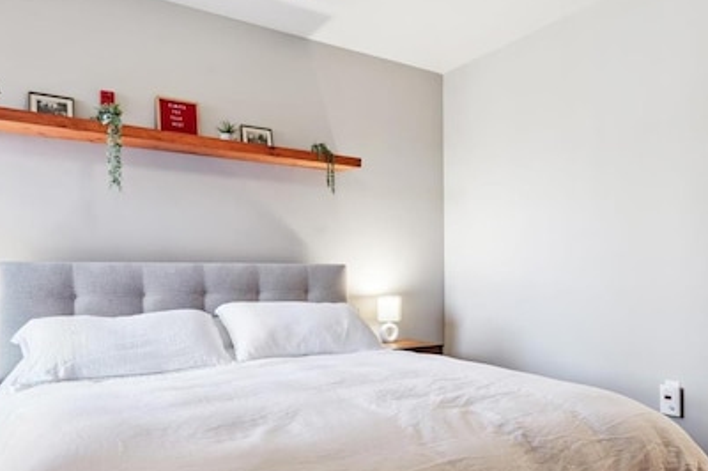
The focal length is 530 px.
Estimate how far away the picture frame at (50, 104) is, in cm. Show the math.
Edge pixels: (27, 100), (73, 107)
Real size ≈ 25.6 cm
Apparent size = sqrt((73 - 27)^2 + (107 - 100)^2) = 47 px
Depth = focal length * real size / apparent size = 530 * 25.6 / 47 = 288.7 cm
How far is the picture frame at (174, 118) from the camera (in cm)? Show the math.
Edge pixels: (155, 115), (198, 115)
Real size ≈ 25.9 cm
Apparent size = 198 - 155 = 43 px
Depth = focal length * real size / apparent size = 530 * 25.9 / 43 = 319.2 cm
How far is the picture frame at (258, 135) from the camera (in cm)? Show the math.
Edge pixels: (238, 132), (273, 137)
Real size ≈ 23.4 cm
Apparent size = sqrt((273 - 238)^2 + (137 - 132)^2) = 35 px
Depth = focal length * real size / apparent size = 530 * 23.4 / 35 = 354.3 cm
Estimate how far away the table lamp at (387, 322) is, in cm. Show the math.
Edge pixels: (389, 294), (389, 343)
Real size ≈ 35.6 cm
Apparent size = 343 - 294 = 49 px
Depth = focal length * real size / apparent size = 530 * 35.6 / 49 = 385.1 cm
